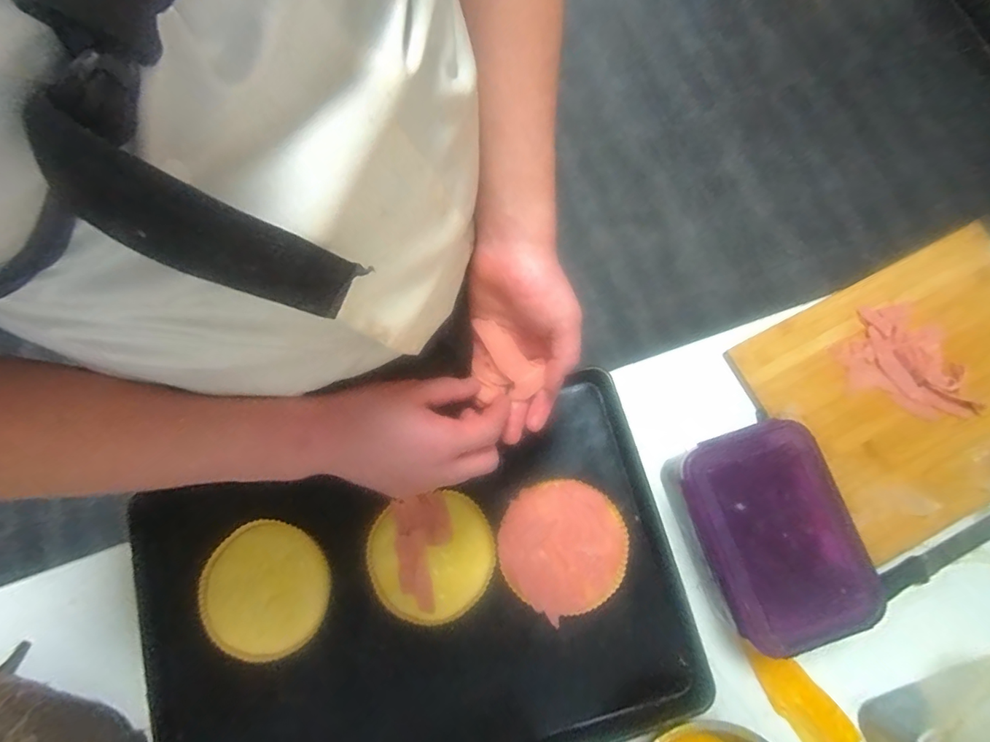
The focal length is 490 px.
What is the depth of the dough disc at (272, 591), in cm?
57.4
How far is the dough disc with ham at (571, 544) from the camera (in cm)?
57.4
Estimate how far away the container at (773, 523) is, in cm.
54.6
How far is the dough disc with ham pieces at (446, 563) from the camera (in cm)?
57.1
